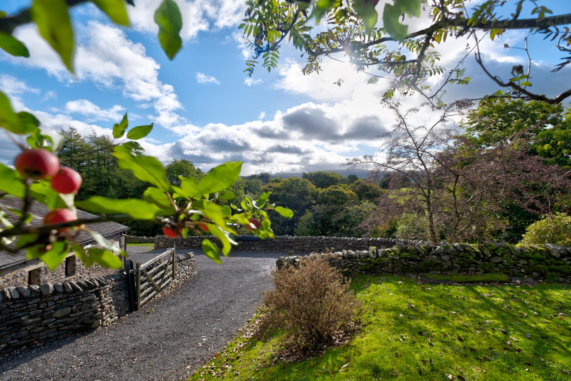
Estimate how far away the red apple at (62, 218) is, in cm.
52.0
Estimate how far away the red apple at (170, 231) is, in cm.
65.0
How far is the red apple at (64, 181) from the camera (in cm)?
54.0
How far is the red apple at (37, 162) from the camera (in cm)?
48.4
